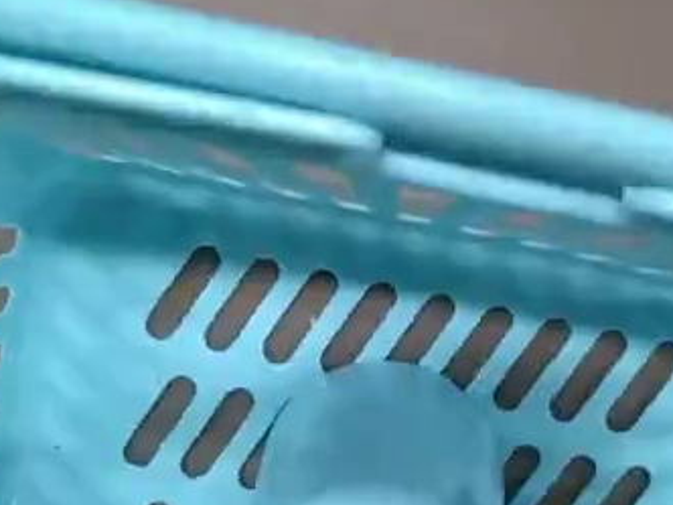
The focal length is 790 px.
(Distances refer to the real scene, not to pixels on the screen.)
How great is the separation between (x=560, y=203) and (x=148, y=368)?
17.7 centimetres

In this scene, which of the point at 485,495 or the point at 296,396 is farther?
the point at 296,396

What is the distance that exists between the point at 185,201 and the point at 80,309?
0.153 feet

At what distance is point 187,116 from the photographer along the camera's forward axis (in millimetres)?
94

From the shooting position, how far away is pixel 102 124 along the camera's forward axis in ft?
0.39

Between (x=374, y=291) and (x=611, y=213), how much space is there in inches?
5.71

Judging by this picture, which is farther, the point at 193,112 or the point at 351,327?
the point at 351,327

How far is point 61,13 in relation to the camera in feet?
0.30

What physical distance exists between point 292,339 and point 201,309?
0.095ft

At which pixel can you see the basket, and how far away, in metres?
(446,132), 0.090 metres

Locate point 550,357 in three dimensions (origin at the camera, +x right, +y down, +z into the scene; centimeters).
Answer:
(6.7, 3.3, 23.8)

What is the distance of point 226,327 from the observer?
24.7 cm

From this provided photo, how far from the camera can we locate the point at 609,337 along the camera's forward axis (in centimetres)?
23.5

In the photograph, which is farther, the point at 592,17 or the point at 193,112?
the point at 592,17

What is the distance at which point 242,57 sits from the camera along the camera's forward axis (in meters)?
0.09

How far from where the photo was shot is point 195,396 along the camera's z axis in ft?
0.81

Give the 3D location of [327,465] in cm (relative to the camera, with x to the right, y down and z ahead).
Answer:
(-0.2, 4.7, 17.4)

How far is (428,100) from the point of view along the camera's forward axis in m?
0.09
